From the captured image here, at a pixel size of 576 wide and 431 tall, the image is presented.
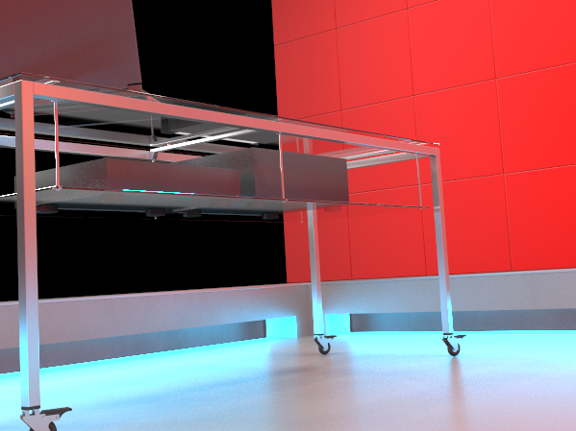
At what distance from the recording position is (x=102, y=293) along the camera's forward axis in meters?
4.19

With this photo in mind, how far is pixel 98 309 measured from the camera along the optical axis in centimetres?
319

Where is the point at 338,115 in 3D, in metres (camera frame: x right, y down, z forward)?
(0.30, -0.59, 5.04)

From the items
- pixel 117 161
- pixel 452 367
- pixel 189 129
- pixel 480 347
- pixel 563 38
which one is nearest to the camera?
pixel 117 161

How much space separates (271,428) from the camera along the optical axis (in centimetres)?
161

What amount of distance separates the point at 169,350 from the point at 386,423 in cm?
222

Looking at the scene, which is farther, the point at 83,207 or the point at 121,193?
the point at 83,207

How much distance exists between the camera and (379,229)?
4835 millimetres

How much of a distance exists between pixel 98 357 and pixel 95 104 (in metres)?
1.90

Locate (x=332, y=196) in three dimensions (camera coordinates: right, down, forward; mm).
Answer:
(133, -58, 2564)

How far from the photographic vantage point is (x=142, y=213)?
2.31 metres

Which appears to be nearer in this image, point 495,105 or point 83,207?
point 83,207

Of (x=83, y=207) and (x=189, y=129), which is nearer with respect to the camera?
(x=83, y=207)

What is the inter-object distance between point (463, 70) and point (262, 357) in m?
2.17

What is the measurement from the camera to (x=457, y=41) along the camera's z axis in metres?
4.54

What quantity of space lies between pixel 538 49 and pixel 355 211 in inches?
81.1

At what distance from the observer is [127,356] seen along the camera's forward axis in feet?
11.5

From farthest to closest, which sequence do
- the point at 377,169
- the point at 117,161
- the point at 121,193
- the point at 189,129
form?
the point at 377,169
the point at 189,129
the point at 117,161
the point at 121,193

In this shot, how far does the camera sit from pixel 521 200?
4.29m

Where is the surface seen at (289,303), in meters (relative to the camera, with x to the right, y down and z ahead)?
(0.01, 0.42, 4.03)

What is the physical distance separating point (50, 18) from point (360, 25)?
10.8ft

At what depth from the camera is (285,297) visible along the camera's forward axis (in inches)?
158

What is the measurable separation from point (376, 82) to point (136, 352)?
2190 mm
